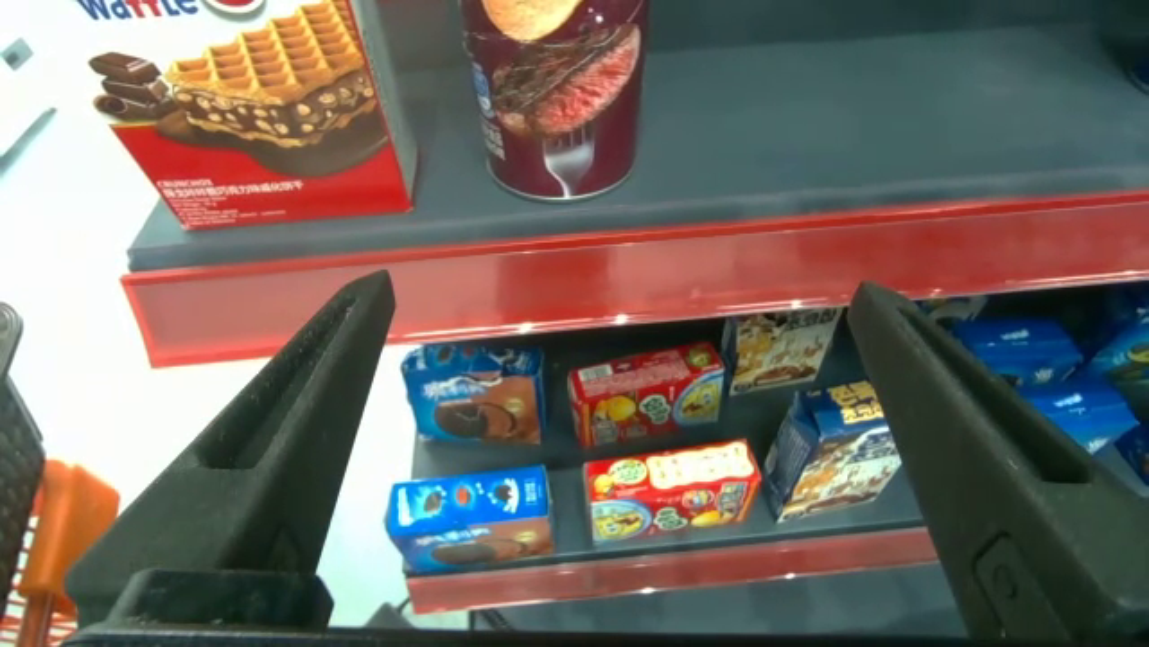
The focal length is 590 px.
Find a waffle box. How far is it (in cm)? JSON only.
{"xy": [248, 101], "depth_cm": 19.4}
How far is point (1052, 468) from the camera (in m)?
0.083
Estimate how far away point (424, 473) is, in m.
0.564
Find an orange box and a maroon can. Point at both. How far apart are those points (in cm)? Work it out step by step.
Orange box: at (659, 493), depth: about 46.8 cm
Maroon can: at (557, 51), depth: about 19.3 cm
Gap across the image: about 23.4 cm
Depth gap = 46.8 - 19.3 = 27.5 cm
Distance = sqrt(gap across the image^2 + depth gap^2) = sqrt(23.4^2 + 27.5^2) = 36.1 cm
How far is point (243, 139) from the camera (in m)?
0.204
